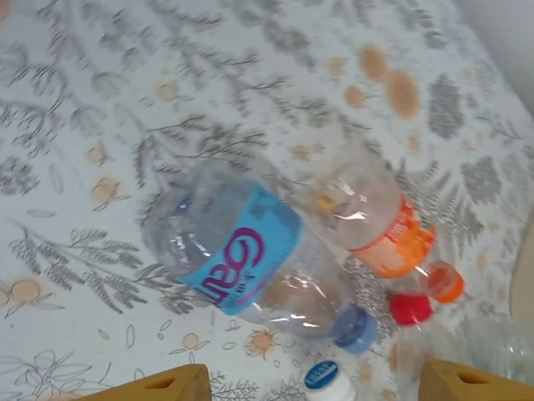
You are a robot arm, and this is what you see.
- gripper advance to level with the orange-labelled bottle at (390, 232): 6.3in.
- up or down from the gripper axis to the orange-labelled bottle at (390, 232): Down.
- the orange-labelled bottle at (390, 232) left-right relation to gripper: Right.
